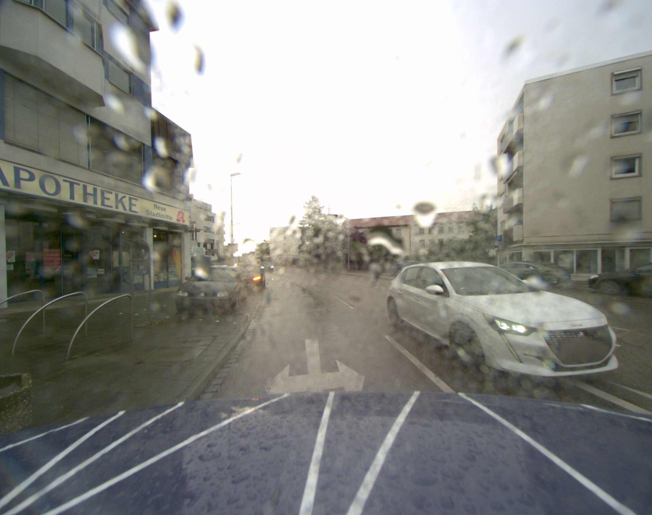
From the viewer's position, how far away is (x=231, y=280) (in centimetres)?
944

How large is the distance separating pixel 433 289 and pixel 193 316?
7.07 meters

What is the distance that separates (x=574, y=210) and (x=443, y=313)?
20.6m

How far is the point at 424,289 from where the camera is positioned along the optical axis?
15.9 feet

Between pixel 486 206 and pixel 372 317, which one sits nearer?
pixel 372 317

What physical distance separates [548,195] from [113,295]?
26.5 m

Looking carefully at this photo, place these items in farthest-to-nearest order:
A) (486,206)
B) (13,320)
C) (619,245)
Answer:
(486,206) → (619,245) → (13,320)

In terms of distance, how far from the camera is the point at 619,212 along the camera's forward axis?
52.5 ft

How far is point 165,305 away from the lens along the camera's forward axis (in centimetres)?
932

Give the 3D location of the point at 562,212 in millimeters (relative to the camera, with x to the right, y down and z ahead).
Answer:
(16539, -3099, 17253)

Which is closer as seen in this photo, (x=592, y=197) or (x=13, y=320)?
(x=13, y=320)

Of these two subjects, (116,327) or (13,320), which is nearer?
(116,327)

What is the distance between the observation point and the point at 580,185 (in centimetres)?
1685

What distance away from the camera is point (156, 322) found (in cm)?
694

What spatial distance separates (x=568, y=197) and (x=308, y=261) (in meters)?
48.1

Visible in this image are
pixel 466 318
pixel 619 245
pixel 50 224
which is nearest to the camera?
pixel 466 318

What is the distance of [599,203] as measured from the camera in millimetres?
16437

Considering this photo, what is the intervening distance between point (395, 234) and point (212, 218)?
44910 millimetres

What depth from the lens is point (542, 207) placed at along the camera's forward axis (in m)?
17.7

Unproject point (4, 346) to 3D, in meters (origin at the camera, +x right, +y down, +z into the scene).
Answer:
(-5.99, 1.68, 4.82)

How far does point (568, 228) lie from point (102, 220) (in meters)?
26.4

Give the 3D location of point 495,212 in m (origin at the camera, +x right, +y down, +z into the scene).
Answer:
(22.23, -5.86, 32.47)

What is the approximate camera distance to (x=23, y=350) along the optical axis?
458 cm
